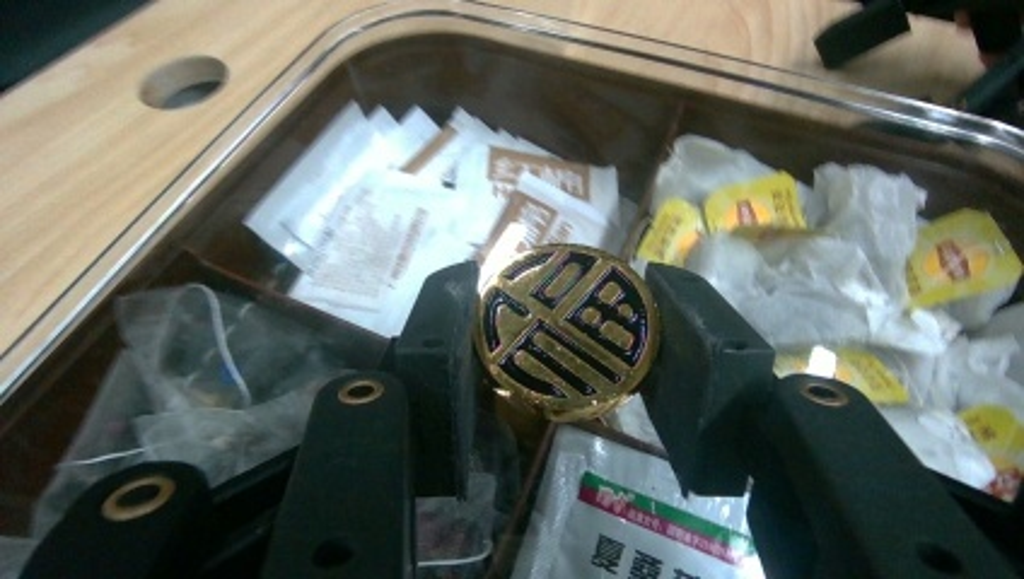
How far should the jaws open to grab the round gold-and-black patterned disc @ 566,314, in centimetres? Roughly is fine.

3

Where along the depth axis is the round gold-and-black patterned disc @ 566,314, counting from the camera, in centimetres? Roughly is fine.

9

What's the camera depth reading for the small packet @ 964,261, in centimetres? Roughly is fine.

16

